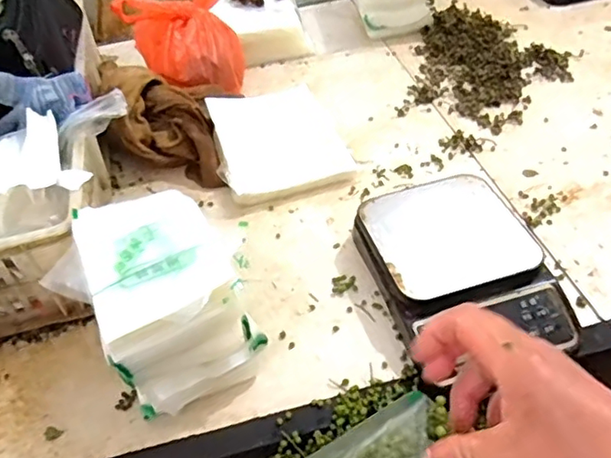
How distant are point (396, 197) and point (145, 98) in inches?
14.46

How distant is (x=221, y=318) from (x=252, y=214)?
0.830 ft

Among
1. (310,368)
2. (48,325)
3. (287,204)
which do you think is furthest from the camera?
(287,204)

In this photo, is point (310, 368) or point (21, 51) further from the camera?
point (21, 51)

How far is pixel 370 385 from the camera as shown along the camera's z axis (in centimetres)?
50.6

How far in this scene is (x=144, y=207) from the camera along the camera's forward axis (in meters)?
0.519

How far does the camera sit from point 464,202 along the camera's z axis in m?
0.599

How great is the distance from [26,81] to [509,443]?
1.919 ft

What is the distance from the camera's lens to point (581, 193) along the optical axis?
2.177ft

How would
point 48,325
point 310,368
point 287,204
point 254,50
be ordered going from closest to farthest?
1. point 310,368
2. point 48,325
3. point 287,204
4. point 254,50

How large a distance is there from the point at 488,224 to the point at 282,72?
1.597 feet

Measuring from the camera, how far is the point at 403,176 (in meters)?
0.715

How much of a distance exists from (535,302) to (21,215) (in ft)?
1.591

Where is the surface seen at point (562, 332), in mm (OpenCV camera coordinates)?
(232, 93, 514)

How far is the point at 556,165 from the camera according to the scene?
2.310ft

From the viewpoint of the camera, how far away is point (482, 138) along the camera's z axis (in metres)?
0.749

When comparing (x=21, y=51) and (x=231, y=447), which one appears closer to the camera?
(x=231, y=447)

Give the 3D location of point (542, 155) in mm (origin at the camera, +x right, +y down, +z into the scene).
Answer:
(300, -93, 721)

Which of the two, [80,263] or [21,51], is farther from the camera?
[21,51]

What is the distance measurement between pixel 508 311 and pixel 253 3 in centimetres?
71.3

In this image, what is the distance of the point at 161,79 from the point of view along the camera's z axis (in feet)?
2.602

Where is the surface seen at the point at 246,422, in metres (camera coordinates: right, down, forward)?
(-0.051, 0.168, 0.496)

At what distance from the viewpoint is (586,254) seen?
598 mm
